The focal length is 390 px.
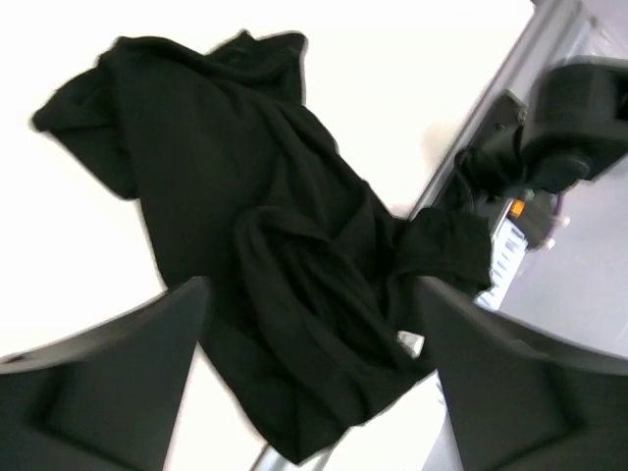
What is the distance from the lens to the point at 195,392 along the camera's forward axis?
289 mm

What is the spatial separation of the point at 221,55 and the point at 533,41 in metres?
0.39

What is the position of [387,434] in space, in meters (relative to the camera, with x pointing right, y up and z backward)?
(0.061, -0.165, -0.328)

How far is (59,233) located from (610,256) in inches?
21.98

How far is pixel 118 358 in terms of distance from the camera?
0.09 metres

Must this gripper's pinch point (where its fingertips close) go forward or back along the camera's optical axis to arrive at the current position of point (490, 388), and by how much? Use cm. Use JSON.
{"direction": "back", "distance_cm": 5.7}

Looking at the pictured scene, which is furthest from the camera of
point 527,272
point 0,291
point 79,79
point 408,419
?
point 527,272

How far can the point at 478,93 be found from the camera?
0.43 m

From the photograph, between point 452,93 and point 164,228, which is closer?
point 164,228

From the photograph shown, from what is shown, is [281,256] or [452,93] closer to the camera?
[281,256]

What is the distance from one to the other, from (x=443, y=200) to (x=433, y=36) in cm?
18.8

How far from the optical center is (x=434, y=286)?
0.14 metres

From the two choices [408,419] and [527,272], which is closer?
[408,419]

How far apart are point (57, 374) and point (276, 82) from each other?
29.2cm

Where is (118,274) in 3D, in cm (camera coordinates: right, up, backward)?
(-14.7, -2.4, -28.4)

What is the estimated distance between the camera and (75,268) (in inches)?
10.86

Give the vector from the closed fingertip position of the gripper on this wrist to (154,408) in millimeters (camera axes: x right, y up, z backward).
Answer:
(-43, -29, 44)

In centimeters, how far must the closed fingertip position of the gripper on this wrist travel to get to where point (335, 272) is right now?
15.4

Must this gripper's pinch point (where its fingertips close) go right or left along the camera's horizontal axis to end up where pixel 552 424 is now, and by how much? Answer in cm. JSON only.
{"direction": "right", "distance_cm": 4.4}

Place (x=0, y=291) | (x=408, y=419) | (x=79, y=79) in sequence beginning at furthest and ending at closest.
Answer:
1. (x=408, y=419)
2. (x=79, y=79)
3. (x=0, y=291)

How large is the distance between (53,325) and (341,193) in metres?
0.23

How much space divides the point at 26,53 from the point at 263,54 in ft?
0.58

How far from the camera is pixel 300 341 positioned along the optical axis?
285 millimetres

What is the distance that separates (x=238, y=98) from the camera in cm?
28.1

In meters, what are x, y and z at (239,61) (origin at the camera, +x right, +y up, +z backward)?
(-0.061, 0.143, -0.303)

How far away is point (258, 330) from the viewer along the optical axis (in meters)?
0.29

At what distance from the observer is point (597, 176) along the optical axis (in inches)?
11.56
